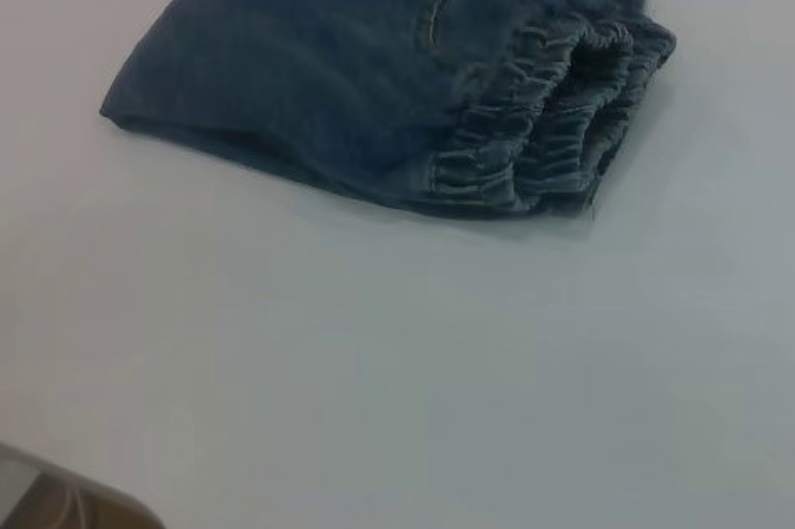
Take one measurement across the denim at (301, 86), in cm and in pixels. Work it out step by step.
Physical span ≈ 27.6 cm
Endpoints: (112, 86), (646, 86)
Span in the image = 646 - 112 = 534 px
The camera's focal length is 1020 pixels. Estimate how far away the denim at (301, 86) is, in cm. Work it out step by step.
Distance from the camera = focal length · physical span / span in the image = 1020 · 27.6 / 534 = 52.7 cm
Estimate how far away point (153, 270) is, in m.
0.50
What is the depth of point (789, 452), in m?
0.45
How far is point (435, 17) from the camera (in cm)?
53.8
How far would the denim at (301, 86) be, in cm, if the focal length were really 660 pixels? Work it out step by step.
Distance from the camera = focal length · physical span / span in the image = 660 · 27.6 / 534 = 34.1 cm
